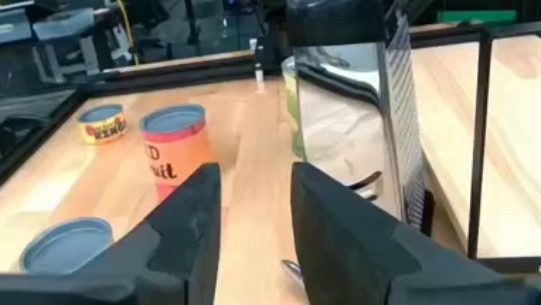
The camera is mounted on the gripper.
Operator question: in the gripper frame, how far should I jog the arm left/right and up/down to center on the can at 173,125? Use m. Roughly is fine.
0.05m left, 0.12m down

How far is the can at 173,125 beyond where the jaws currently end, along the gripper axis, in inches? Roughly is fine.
12in

